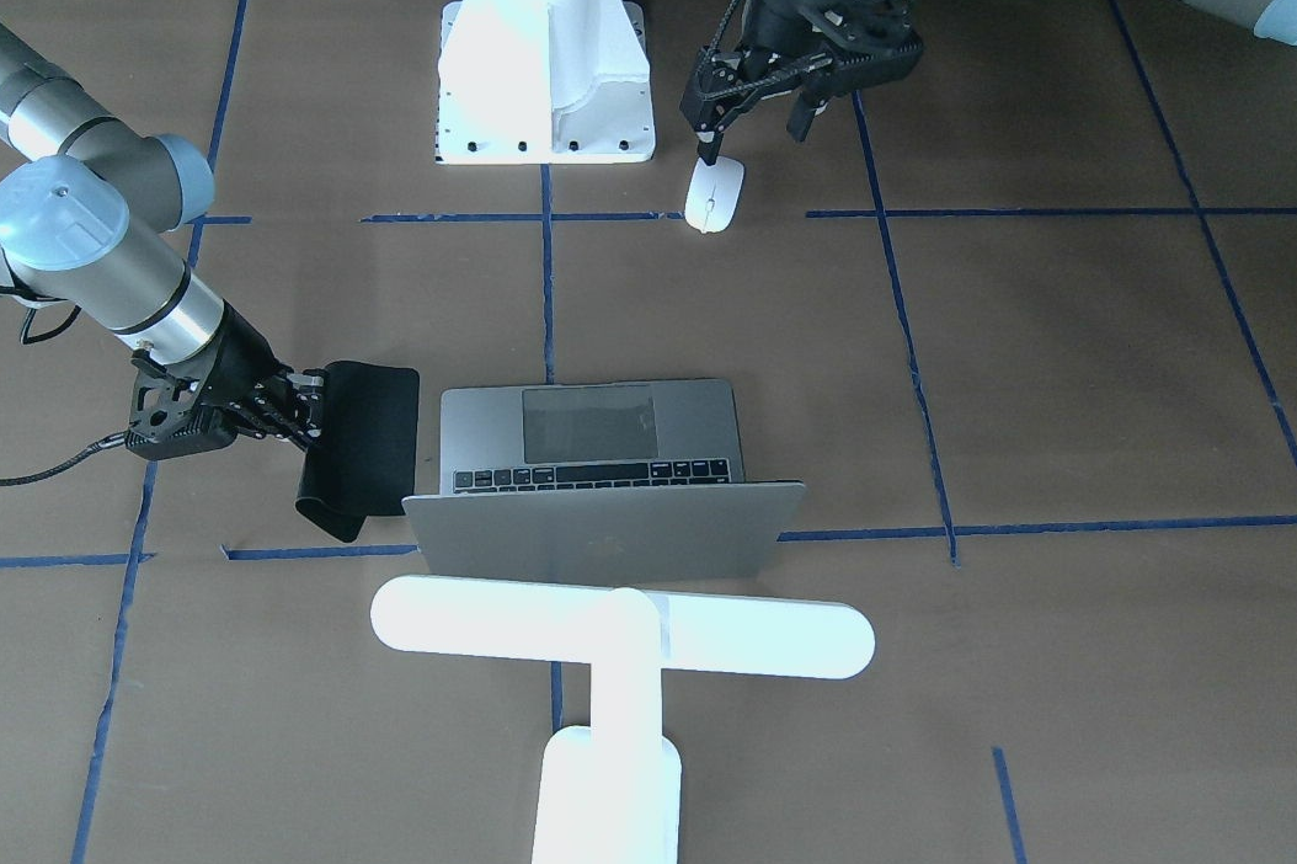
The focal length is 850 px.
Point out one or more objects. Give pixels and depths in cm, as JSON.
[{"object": "white desk lamp", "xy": [609, 795], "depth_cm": 42.1}]
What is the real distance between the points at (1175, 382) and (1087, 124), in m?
0.38
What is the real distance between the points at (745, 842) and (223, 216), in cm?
85.9
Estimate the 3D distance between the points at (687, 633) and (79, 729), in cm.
60.2
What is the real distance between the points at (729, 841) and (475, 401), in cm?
48.1
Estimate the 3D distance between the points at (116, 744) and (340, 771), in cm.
19.8
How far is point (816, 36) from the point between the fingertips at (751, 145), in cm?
13.8
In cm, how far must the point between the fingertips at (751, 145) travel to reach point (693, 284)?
24.3
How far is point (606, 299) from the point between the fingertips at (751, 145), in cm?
27.1
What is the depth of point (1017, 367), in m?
0.94
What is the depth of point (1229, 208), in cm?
105.6
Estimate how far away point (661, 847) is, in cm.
41.5
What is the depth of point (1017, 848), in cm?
73.8
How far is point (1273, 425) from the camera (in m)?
0.93
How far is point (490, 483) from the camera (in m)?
0.85
